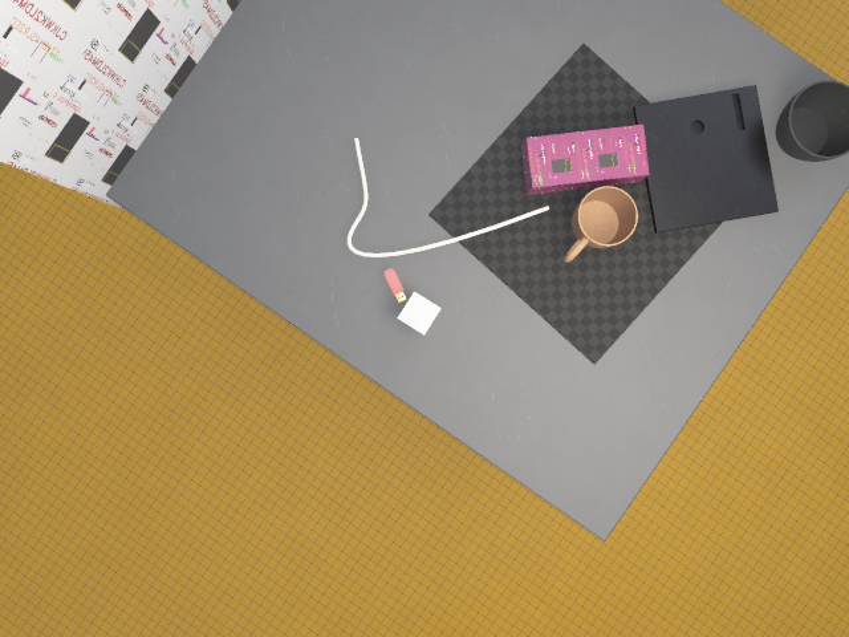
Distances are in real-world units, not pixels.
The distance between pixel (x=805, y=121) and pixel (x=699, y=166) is 16.9 cm.
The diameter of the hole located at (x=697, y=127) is 2.0 cm.
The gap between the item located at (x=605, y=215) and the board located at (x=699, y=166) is 4.5 cm.
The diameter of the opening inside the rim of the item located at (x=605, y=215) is 7.6 cm.
